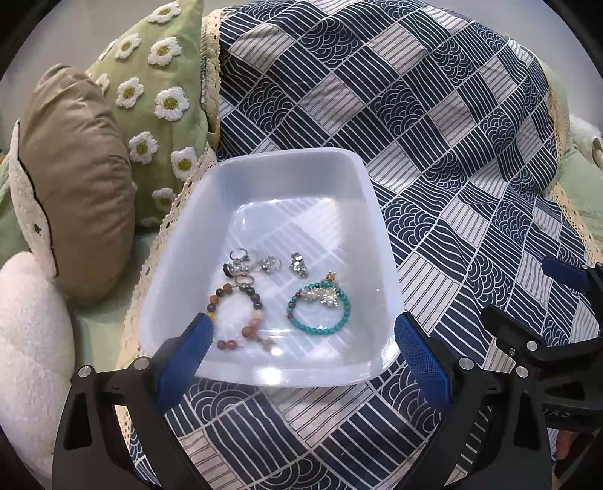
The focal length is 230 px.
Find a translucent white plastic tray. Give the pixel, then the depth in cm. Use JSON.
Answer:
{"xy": [362, 189], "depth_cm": 23.4}

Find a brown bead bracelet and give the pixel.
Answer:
(241, 317)

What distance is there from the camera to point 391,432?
0.143m

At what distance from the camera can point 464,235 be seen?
0.263 m

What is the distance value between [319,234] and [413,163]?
0.211 meters

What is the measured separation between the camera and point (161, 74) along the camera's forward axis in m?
0.191

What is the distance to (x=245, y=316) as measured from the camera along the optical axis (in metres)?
0.230

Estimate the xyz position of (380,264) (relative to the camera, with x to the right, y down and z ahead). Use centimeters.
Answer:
(6.2, 1.1, 17.5)

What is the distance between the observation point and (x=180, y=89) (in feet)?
0.695

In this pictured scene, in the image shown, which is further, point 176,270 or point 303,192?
point 303,192

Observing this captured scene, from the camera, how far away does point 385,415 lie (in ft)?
0.504

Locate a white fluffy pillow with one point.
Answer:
(26, 339)

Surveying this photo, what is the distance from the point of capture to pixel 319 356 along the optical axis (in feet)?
0.651

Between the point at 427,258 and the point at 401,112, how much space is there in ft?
0.742

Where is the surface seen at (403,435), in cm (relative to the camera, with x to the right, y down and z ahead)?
(8.9, 16.0, 13.9)

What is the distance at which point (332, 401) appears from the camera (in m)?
0.167

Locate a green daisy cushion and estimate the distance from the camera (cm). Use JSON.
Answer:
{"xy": [158, 87], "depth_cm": 19.7}

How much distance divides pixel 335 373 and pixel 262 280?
0.147m

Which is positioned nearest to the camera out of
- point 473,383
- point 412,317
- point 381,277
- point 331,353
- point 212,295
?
point 473,383

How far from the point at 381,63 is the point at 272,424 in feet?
1.502

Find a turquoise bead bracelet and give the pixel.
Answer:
[320,313]

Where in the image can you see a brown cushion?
(72, 181)

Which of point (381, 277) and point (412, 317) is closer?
point (412, 317)
